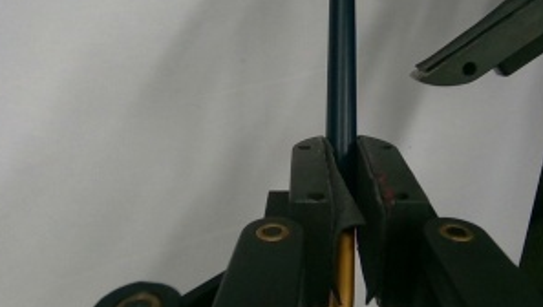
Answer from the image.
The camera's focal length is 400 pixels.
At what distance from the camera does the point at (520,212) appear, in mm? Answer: 172mm
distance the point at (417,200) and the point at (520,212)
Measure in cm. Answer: 13cm
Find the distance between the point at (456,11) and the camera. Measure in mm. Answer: 195mm
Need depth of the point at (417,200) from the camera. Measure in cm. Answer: 8cm
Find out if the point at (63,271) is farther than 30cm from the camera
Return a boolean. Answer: false
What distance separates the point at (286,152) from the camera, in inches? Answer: 7in
